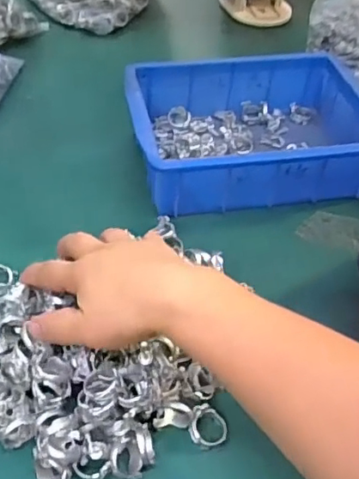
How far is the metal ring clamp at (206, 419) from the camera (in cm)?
37.4
